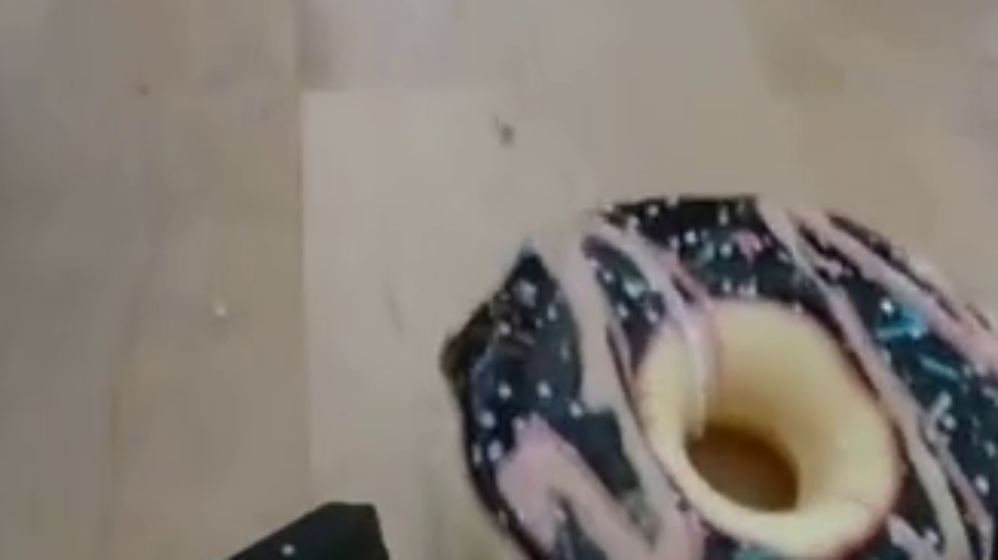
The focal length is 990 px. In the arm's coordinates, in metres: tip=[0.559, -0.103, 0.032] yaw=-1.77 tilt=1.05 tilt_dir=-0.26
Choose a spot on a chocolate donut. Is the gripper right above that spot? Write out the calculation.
Chocolate donut: pixel (708, 310)
Going straight down, the gripper lands at: (697, 525)
Offset right in the image ≈ 0.000 m
Offset up in the image ≈ 0.020 m
Image right, in the arm's axes = (cos(yaw), sin(yaw)) = (cos(-1.77), sin(-1.77)) = (-0.198, -0.980)
Image up, in the arm's axes = (-sin(yaw), cos(yaw)) = (0.980, -0.198)
Move = offset right × image right + offset up × image up = 0.000 × (-0.198, -0.980) + 0.020 × (0.980, -0.198) = (0.020, -0.004) m
Target = tip + move = (0.559, -0.103) + (0.020, -0.004) = (0.579, -0.107) m
Distance to move = √(0.020² + (-0.004)²) = 0.02040 m
Lined up (within 0.02 m)? 0.02040 ≥ 0.02, so no
